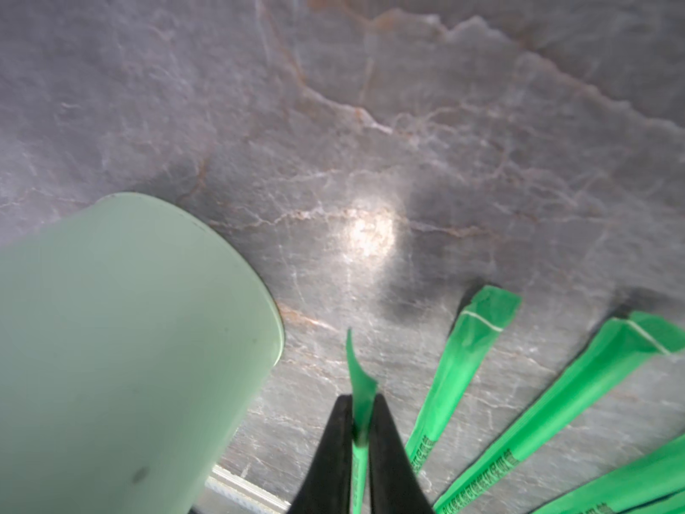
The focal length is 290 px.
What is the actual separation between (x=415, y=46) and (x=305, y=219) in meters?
0.053

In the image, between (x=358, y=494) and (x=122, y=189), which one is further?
(x=122, y=189)

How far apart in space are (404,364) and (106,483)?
94 mm

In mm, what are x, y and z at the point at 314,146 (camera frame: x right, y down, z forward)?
(-8, -28, 79)

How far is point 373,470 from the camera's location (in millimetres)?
66

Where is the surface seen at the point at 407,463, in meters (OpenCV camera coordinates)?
(0.014, 0.041, 0.062)

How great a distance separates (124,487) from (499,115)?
0.122m

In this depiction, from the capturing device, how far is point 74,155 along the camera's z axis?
0.382 feet

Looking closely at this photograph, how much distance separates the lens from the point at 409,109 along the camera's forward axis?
6.5cm

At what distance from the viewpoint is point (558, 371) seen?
0.302ft

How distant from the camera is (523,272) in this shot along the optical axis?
0.253 feet

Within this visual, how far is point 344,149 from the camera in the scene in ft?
0.249

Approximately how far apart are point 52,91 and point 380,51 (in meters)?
0.115

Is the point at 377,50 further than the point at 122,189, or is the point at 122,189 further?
the point at 122,189

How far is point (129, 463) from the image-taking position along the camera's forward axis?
78mm

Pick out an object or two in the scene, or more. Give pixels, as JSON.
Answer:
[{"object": "pinched straw", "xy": [356, 372]}]

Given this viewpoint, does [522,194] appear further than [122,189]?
No

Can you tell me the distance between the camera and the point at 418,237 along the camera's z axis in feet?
0.271
